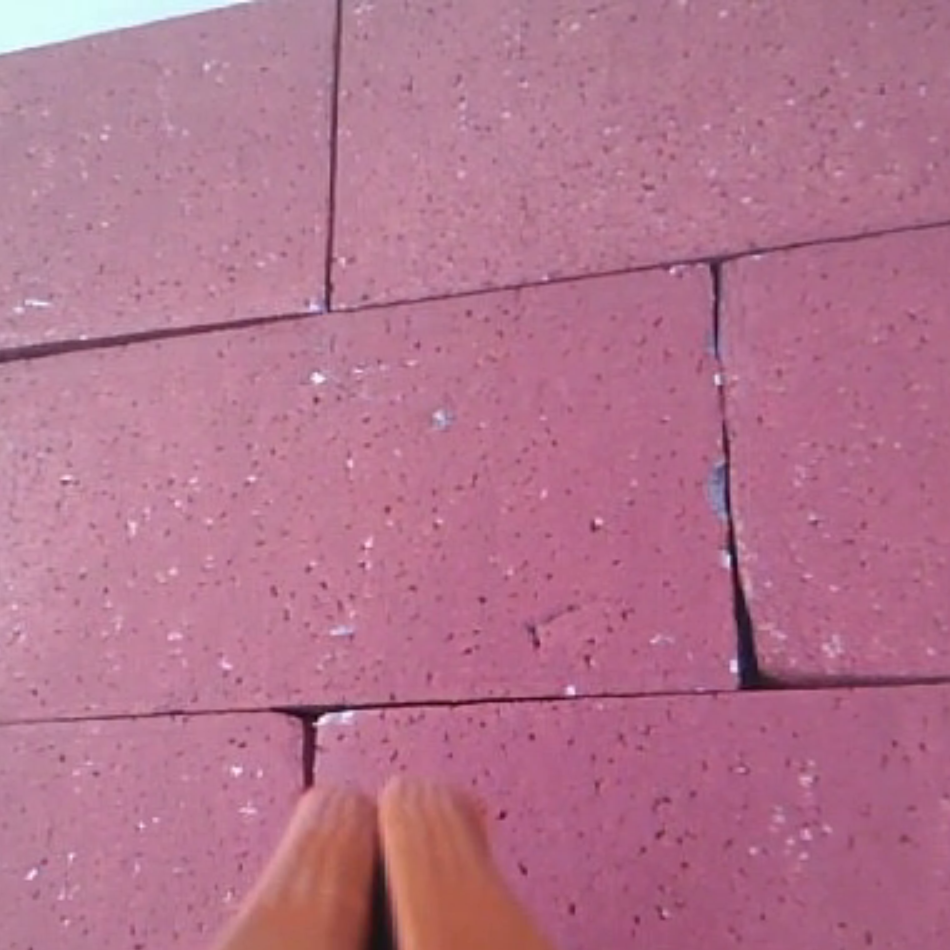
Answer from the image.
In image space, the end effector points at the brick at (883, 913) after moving down.
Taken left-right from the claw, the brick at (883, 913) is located 4.5 inches to the right.
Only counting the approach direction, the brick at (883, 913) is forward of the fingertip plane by 5.2 inches.
